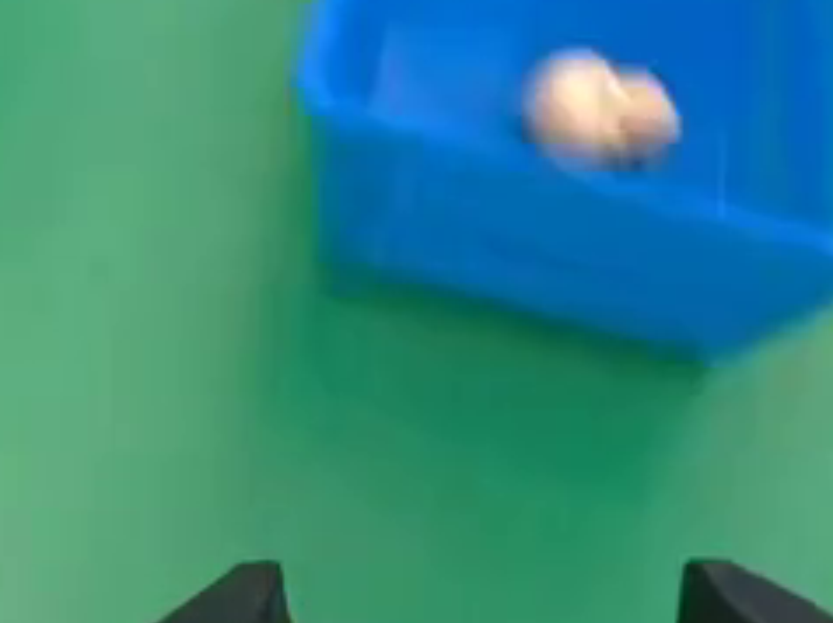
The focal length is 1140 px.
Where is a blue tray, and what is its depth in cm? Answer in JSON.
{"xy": [628, 22], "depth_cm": 28.2}
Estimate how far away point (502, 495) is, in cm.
21.4
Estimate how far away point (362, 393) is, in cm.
21.7
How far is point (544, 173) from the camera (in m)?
0.175
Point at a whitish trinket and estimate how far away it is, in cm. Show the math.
Position in the image: (596, 110)
Opposite edges: (526, 90), (674, 143)
Apparent span = √((674 - 526)² + (143 - 90)²) = 157 px
Physical span ≈ 3.5 cm
Distance = focal length × physical span / apparent span = 1140 × 3.5 / 157 = 25.4 cm
